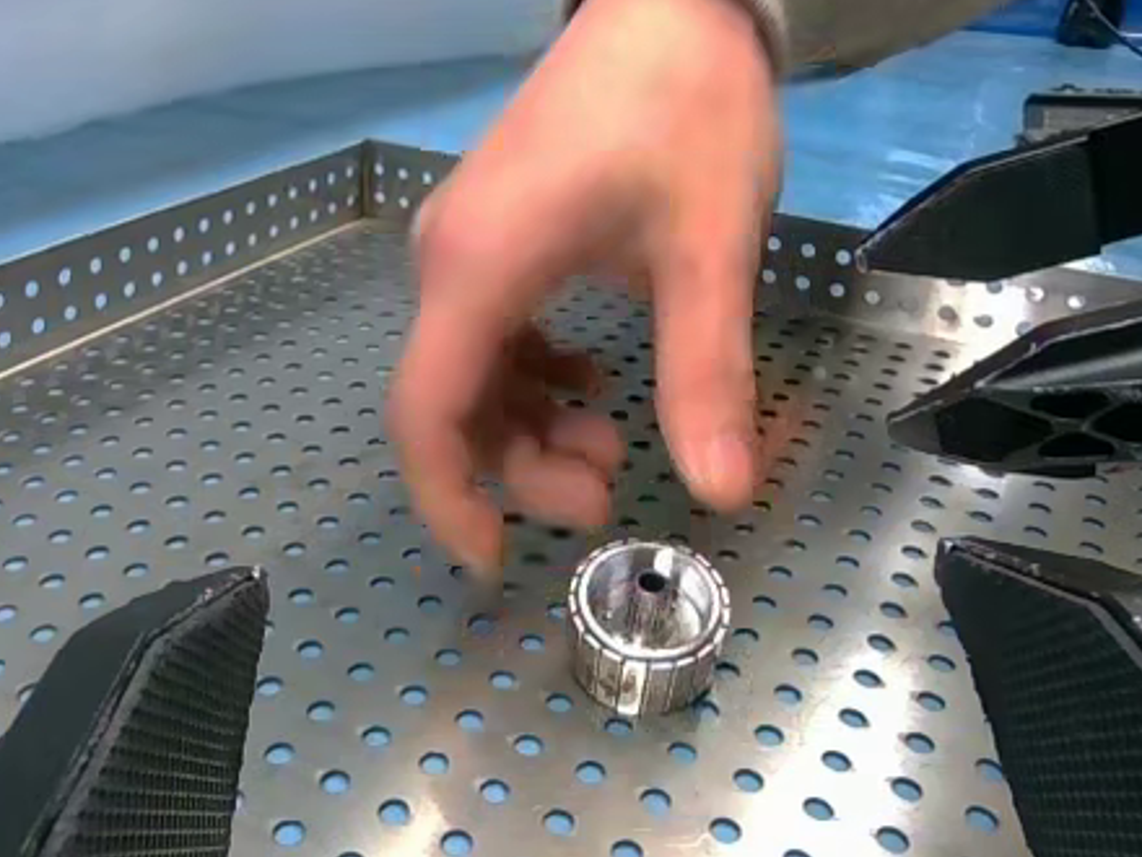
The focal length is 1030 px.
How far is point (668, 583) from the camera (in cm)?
24.5
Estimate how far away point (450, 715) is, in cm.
23.3
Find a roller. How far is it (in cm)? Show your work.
Location: (647, 624)
Opposite edges: (640, 542), (662, 712)
Size in pixels = √((662 - 640)² + (712 - 542)²) = 171 px
Physical size ≈ 4.1 cm
Distance from the camera = focal length × physical size / size in pixels = 1030 × 4.1 / 171 = 24.7 cm
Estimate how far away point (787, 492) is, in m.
0.313
